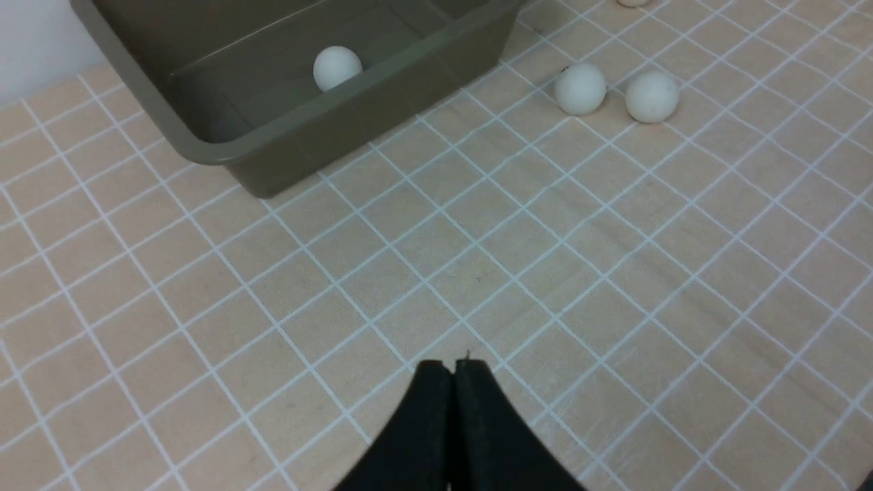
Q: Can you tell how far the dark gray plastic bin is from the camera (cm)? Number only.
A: 52.2
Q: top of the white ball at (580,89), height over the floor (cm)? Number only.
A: 3.8
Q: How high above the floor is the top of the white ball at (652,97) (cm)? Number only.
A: 3.5
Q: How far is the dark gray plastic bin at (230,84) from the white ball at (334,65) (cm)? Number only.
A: 10.1
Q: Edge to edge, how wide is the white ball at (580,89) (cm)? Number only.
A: 3.9
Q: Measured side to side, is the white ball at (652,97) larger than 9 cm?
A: No
